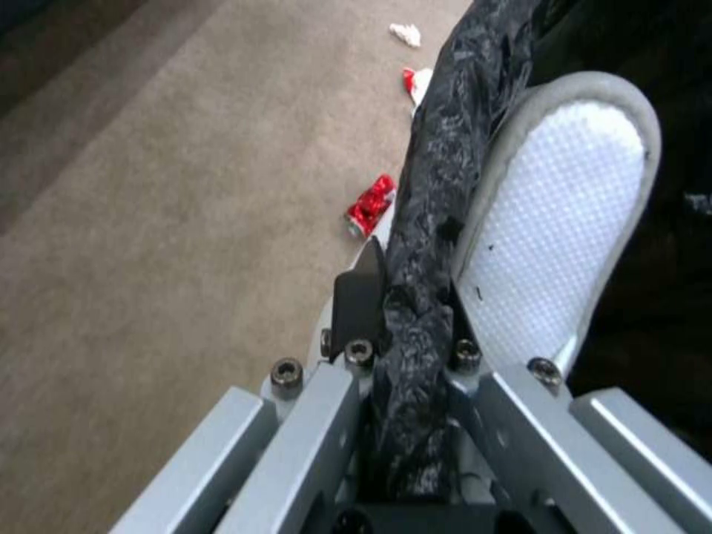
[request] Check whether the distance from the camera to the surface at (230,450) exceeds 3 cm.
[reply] yes
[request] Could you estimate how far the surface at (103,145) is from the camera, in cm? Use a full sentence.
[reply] The surface at (103,145) is at a depth of 56.7 cm.
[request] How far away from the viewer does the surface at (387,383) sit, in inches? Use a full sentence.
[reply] Along the camera's viewing axis, the surface at (387,383) is 3.6 in out.
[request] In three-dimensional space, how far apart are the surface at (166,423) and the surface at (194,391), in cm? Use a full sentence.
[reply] The distance of the surface at (166,423) from the surface at (194,391) is about 4.0 cm.
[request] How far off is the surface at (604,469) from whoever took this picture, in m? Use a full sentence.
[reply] The camera sees the surface at (604,469) at a depth of 0.064 m.
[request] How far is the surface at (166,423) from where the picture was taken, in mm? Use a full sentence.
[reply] In this image, the depth of the surface at (166,423) is roughly 414 mm.
